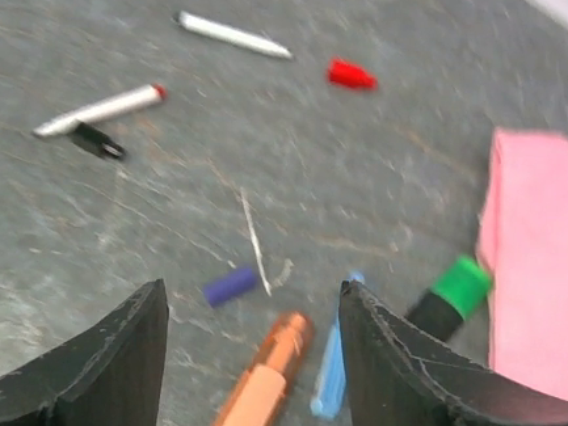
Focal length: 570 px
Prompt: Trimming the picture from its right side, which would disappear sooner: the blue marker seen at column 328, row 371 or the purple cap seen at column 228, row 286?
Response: the blue marker

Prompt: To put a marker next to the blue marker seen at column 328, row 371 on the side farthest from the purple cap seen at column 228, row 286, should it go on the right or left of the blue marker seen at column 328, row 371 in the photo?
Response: right

